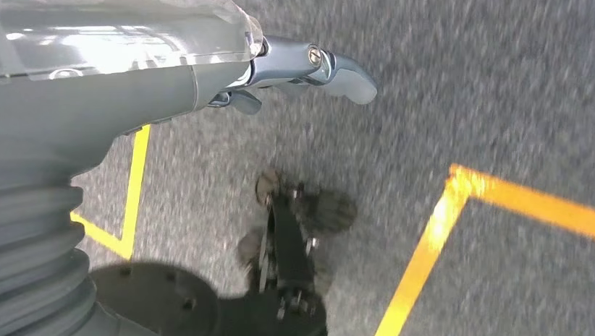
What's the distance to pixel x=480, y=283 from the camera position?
0.372 meters

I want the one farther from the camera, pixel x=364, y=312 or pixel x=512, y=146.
Pixel x=364, y=312

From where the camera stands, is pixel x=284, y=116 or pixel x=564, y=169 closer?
Pixel x=564, y=169

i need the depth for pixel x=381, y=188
0.393 meters

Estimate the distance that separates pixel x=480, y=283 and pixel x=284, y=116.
0.321 meters

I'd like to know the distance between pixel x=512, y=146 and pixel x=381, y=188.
0.148 meters

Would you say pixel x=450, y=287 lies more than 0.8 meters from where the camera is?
No

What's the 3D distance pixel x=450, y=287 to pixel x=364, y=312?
0.120 meters

